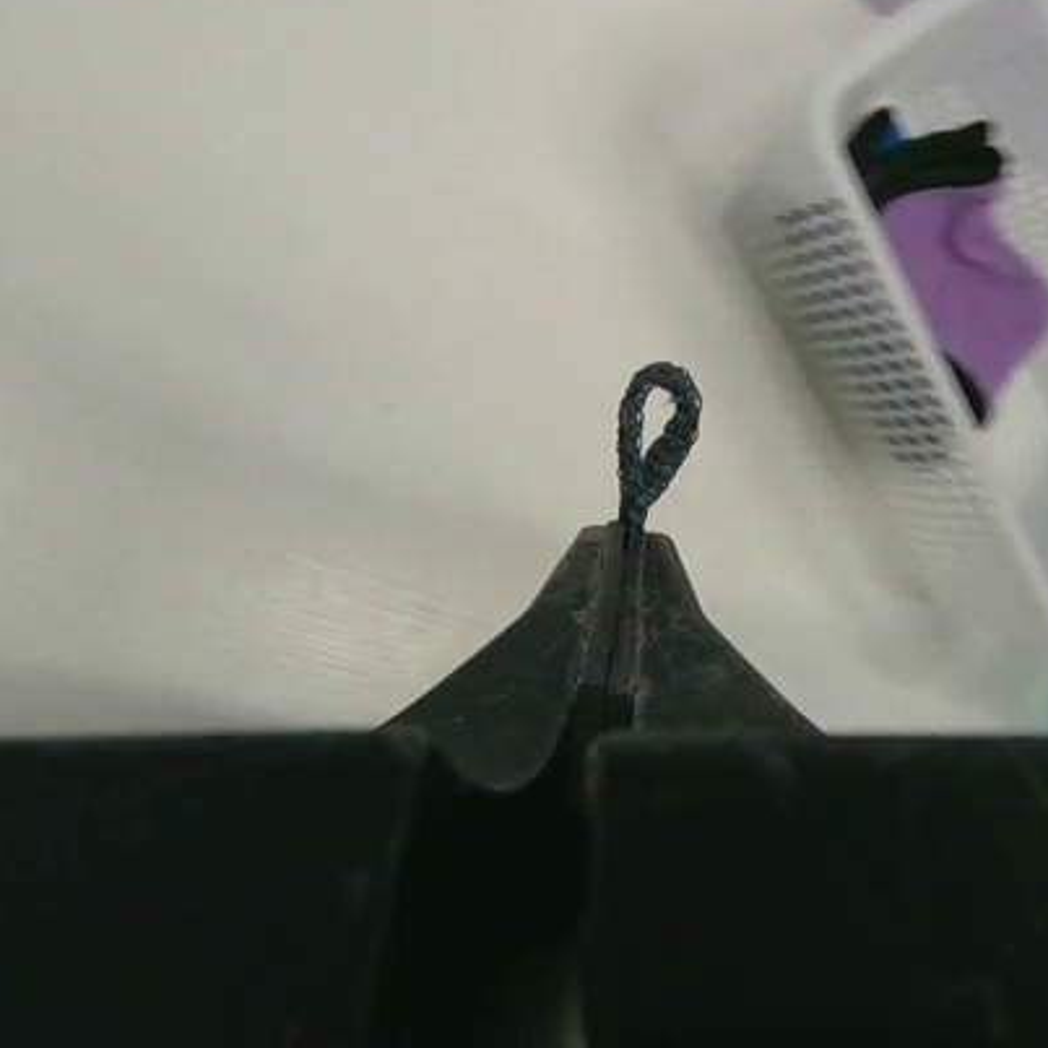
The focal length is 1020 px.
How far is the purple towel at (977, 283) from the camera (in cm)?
59.1
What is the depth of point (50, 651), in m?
0.31
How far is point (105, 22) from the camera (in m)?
0.35
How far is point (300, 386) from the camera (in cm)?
37.4
